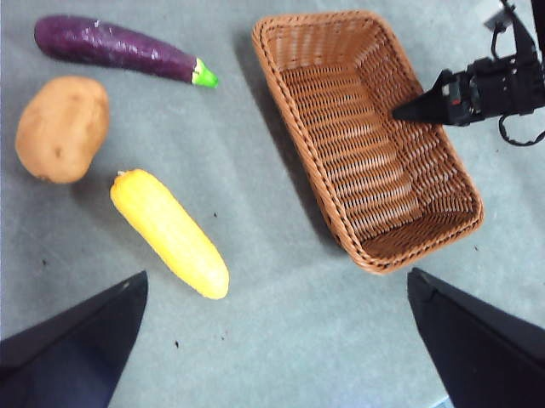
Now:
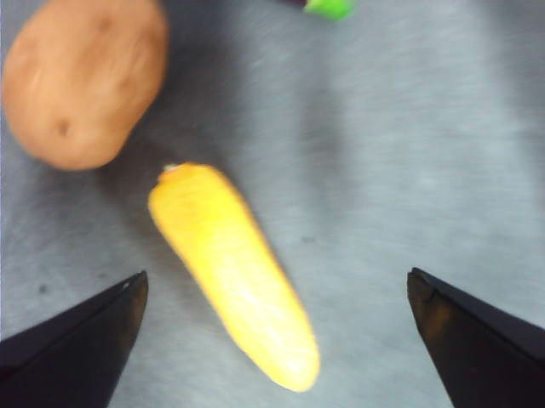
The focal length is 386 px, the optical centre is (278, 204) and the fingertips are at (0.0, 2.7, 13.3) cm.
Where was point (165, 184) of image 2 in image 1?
[119, 181]
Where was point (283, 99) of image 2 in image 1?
[184, 135]
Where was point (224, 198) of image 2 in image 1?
[156, 184]
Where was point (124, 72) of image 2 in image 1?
[89, 120]
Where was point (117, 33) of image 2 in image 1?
[83, 101]
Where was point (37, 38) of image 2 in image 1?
[39, 107]
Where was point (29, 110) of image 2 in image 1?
[38, 145]
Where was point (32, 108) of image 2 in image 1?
[40, 143]
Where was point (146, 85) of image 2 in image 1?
[100, 128]
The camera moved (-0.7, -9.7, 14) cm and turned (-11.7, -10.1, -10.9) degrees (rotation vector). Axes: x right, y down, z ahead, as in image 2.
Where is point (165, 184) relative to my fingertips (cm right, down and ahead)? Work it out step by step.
Match in image 1: (119, 181)
Lens distortion: small
Without the rotation = (119, 181) rotated by (11.7, 10.1, 10.9) degrees = (204, 80)
Parallax in y = 80 - 184 = -104 px
Pixels from centre = 80 - 204 = -124 px
Depth = (focal length · move down - pixels from centre · move ahead) / parallax = (386 · (-9.7) - (-124) · 14) / (-104) = (-3744.2 - (-1736)) / (-104) = -2008.2 / (-104) = 19.3 cm
Right of the camera = (x - centre x) · depth / focal length = (165 - 278) · 19.3 / 386 = -5.7 cm
Down from the camera = (y - centre y) · depth / focal length = (184 - 204) · 19.3 / 386 = -1.0 cm
From the fingertips = (right, down, depth) - fingertips = (-5.7, -1.0, 19.3) - (0.0, 2.7, 13.3) = (-5.7, -3.7, 6.0) cm
Between the fingers? no
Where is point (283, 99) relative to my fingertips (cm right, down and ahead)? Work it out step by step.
Match in image 1: (184, 135)
Lens distortion: small
Without the rotation = (184, 135) rotated by (11.7, 10.1, 10.9) degrees = (273, 41)
Parallax in y = 41 - 99 = -58 px
Pixels from centre = 41 - 204 = -163 px
Depth = (focal length · move down - pixels from centre · move ahead) / parallax = (386 · (-9.7) - (-163) · 14) / (-58) = (-3744.2 - (-2282)) / (-58) = -1462.2 / (-58) = 25.2 cm
Right of the camera = (x - centre x) · depth / focal length = (283 - 278) · 25.2 / 386 = 0.3 cm
Down from the camera = (y - centre y) · depth / focal length = (99 - 204) · 25.2 / 386 = -6.9 cm
From the fingertips = (right, down, depth) - fingertips = (0.3, -6.9, 25.2) - (0.0, 2.7, 13.3) = (0.3, -9.6, 11.9) cm
Between the fingers? no
